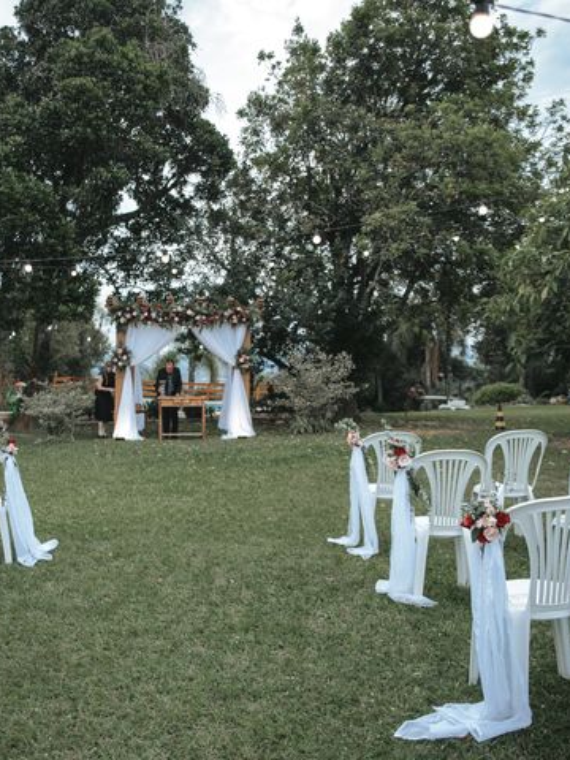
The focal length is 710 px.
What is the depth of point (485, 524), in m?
3.32
